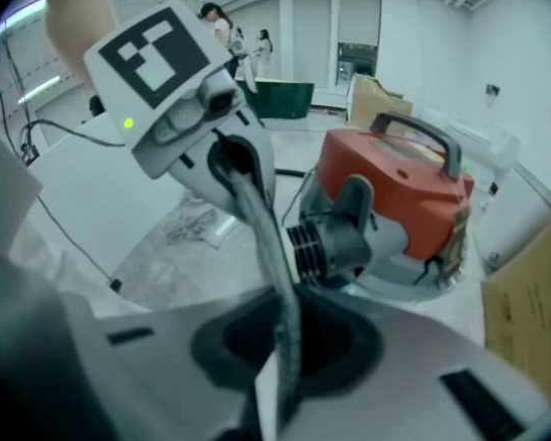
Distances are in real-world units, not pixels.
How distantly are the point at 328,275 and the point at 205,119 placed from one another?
6.47 inches

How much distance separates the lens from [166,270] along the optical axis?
21.47 inches

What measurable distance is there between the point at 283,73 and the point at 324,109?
1244mm

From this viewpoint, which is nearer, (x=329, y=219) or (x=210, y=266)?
(x=329, y=219)

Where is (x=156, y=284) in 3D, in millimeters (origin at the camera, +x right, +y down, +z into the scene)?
(-476, 256, 507)

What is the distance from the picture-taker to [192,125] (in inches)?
3.75

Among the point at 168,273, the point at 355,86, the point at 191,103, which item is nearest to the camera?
the point at 191,103

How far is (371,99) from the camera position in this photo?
1.320 m

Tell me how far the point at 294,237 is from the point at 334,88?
362.9 centimetres

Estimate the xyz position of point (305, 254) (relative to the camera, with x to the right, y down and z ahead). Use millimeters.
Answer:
(25, 28, 121)

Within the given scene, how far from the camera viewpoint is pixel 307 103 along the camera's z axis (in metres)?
1.883

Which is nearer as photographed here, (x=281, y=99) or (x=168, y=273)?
(x=168, y=273)

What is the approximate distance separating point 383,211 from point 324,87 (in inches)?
144.67

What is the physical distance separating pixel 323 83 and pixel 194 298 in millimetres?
3810

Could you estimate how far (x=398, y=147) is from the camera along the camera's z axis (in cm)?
14.6

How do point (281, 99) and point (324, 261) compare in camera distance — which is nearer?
point (324, 261)

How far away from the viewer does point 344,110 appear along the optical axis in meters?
2.447

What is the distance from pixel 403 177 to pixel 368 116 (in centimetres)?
215.1

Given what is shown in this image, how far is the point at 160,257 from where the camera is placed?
58.9 cm

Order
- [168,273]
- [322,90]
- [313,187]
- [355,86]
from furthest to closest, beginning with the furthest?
[322,90], [355,86], [168,273], [313,187]

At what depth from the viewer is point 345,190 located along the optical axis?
11.1 cm

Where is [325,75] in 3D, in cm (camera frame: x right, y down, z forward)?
(93.6, -292.3, 221.1)

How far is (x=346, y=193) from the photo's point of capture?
0.111 metres
